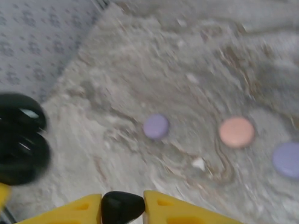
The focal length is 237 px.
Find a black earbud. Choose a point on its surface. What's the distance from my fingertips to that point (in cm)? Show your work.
Where the fingertips would meet: at (123, 203), depth ≈ 9.3 cm
Black earbud: at (120, 206), depth ≈ 8.4 cm
Forward = object depth - fingertip depth = 8.4 - 9.3 = -0.9 cm
Right of the fingertips ≈ -0.1 cm
Down from the fingertips ≈ -0.2 cm
Straight-line distance = √(forward² + right² + down²) = √((-0.9)² + (-0.1)² + (-0.2)²) = 0.9 cm
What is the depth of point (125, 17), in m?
0.723
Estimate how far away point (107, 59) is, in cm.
66.7
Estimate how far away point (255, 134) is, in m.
0.362
